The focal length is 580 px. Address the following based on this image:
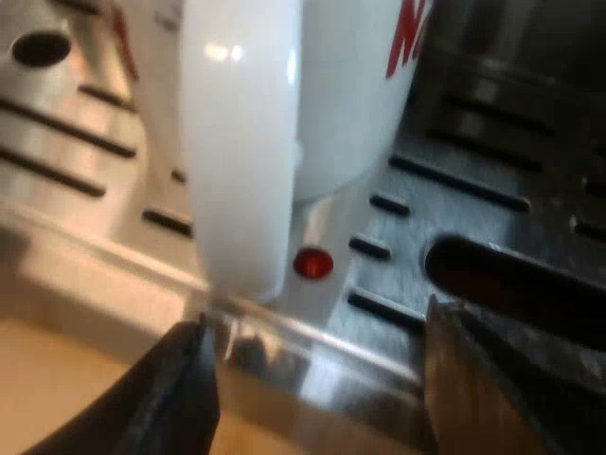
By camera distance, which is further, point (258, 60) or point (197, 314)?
point (197, 314)

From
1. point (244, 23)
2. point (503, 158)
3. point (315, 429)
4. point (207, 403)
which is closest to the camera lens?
point (244, 23)

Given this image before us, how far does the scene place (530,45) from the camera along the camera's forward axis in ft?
0.597

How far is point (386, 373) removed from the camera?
0.469ft

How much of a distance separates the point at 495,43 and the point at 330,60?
8.3cm

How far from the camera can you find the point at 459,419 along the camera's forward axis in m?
0.109

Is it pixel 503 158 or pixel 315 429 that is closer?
pixel 315 429

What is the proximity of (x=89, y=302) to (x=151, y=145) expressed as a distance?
5.1cm

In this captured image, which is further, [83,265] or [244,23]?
[83,265]

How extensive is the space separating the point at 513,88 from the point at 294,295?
10.2 cm

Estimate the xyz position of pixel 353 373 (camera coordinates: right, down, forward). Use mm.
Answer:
(10, 34, 143)

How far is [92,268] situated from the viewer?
0.156 metres

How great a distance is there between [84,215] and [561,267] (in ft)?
0.434

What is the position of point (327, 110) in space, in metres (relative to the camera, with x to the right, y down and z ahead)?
(0.004, -0.031, 0.140)

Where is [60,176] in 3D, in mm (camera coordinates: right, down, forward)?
(-73, -18, 170)

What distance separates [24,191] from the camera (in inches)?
6.58

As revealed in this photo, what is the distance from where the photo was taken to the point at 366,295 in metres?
0.153

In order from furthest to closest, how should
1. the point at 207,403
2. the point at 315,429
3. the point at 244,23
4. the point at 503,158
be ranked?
the point at 503,158
the point at 315,429
the point at 207,403
the point at 244,23

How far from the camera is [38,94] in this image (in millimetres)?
184

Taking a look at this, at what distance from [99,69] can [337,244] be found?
10.0cm

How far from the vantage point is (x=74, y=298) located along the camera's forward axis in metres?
0.153

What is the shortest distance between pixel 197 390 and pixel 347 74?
7.6cm

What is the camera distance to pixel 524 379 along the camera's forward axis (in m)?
0.090
